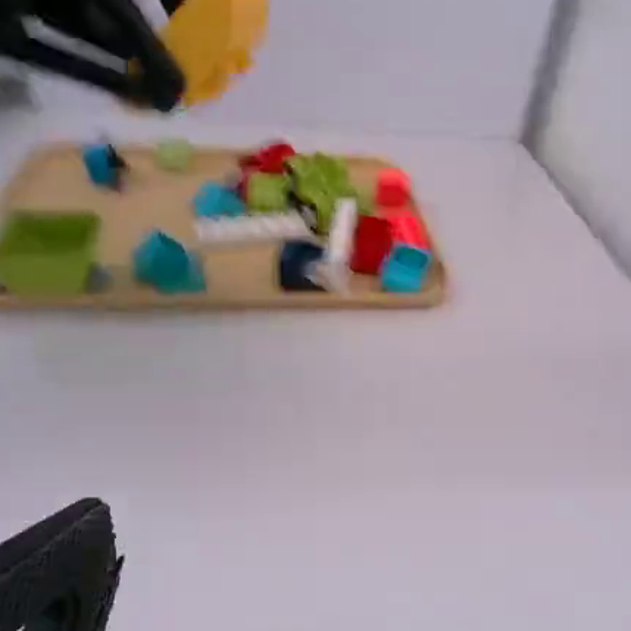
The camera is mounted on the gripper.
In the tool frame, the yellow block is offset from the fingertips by 2.5 inches left, 2.9 inches up and 6.0 inches forward.
